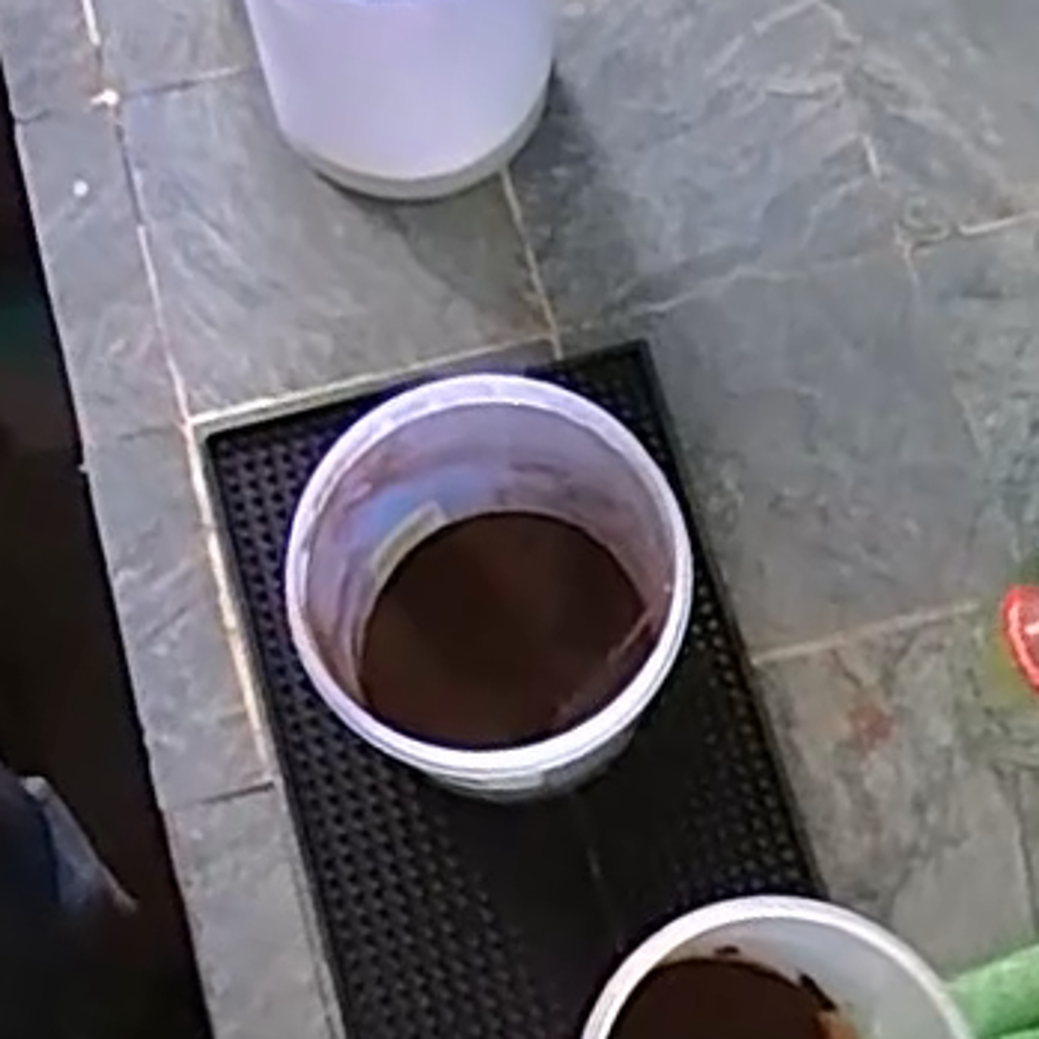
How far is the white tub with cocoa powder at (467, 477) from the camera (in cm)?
55.3
